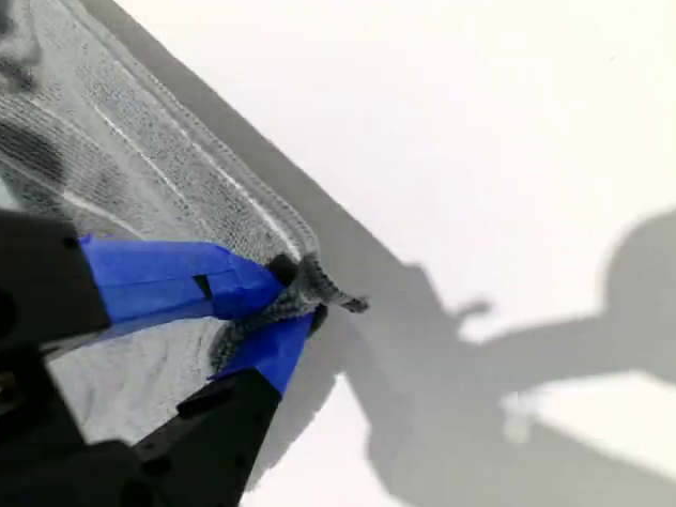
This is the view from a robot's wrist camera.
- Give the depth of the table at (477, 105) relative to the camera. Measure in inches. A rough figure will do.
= 6
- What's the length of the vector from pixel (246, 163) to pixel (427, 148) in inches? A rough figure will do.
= 3
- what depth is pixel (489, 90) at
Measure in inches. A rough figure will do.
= 5
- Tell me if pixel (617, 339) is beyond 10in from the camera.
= No.
